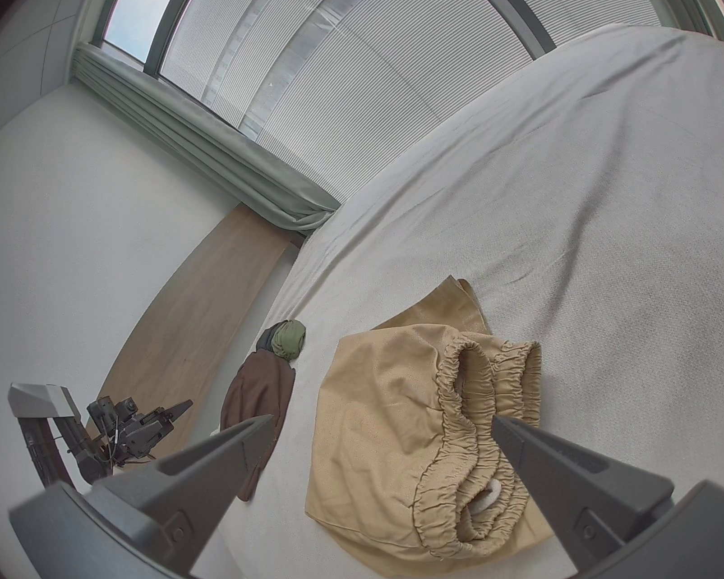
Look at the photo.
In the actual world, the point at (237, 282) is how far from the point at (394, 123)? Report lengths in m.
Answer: I'd say 1.102 m.
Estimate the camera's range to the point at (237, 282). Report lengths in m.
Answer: About 1.107 m from the camera.
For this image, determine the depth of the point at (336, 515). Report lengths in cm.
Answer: 14.3 cm.
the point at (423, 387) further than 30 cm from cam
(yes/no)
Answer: No.
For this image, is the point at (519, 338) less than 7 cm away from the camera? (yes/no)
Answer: No.
